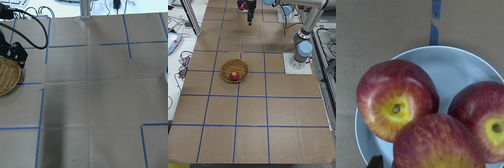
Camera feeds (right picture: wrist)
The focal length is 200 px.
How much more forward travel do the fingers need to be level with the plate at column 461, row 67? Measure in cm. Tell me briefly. 6.9 centimeters forward.
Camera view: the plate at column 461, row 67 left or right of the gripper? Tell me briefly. Right, judging by the image.
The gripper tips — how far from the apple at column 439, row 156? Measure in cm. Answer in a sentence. I'd put it at 4.8 centimeters.
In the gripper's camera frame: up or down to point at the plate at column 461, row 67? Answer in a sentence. It's up.
